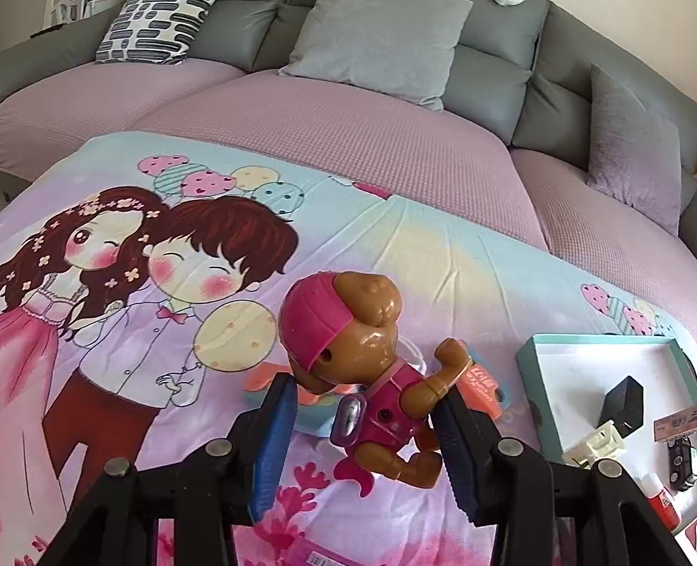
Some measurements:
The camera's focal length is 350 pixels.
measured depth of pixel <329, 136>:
0.528 m
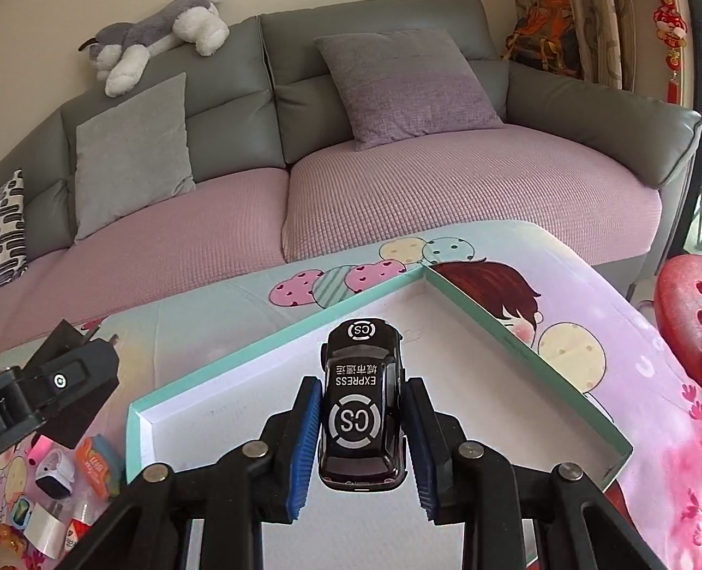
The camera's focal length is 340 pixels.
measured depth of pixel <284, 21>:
0.796 m
